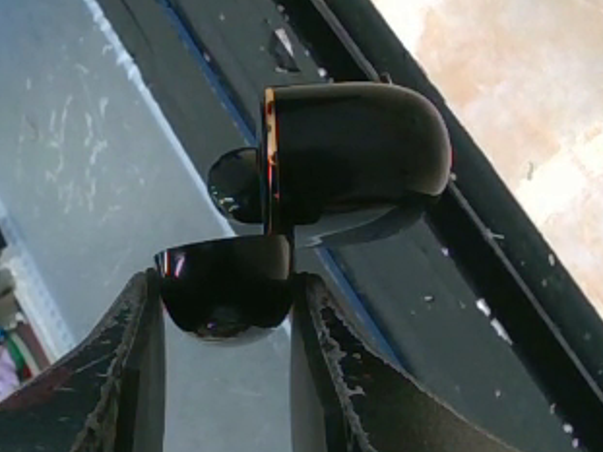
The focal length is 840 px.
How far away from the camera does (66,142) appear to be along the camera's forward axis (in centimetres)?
53.4

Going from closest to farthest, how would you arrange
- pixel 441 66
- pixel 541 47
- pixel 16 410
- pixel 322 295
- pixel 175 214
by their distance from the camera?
pixel 16 410 < pixel 322 295 < pixel 541 47 < pixel 441 66 < pixel 175 214

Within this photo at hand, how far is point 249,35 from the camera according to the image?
0.335m

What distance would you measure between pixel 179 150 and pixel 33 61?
0.176m

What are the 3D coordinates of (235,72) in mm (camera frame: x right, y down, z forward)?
(-28, -65, 353)

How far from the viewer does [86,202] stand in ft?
1.803

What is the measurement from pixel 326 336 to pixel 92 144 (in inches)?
16.53

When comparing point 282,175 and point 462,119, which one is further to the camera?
point 462,119

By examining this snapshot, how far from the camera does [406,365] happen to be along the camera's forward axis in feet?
1.094

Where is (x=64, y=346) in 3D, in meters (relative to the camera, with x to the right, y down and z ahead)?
(-0.204, 0.103, 0.719)

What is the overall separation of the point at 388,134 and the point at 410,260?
0.175m

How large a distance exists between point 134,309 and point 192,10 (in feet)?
0.867

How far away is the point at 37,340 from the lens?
2.808 feet

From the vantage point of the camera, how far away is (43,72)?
0.524m

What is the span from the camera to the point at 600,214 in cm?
23.6

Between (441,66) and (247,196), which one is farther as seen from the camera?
(441,66)

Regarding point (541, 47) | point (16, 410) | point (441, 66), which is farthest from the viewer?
point (441, 66)

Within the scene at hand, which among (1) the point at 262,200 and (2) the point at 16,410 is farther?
(1) the point at 262,200

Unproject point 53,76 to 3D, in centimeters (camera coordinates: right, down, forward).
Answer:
(-15.6, -9.4, 51.4)

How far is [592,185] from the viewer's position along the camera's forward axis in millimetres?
234

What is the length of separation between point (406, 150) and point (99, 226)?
0.430 metres

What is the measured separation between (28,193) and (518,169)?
0.478 meters

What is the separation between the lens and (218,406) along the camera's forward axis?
50.4 cm
